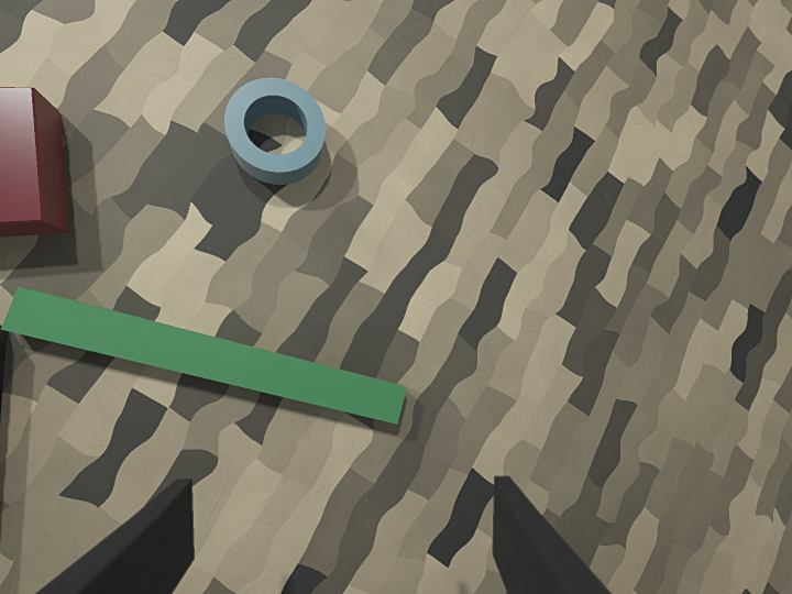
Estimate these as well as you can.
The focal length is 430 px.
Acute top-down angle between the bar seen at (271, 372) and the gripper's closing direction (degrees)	15
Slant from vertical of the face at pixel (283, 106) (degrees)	0
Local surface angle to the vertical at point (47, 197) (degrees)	1
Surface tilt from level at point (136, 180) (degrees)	0
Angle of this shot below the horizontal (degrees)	76
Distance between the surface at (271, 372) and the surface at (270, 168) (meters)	0.104
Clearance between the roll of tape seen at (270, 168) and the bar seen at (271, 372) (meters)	0.088
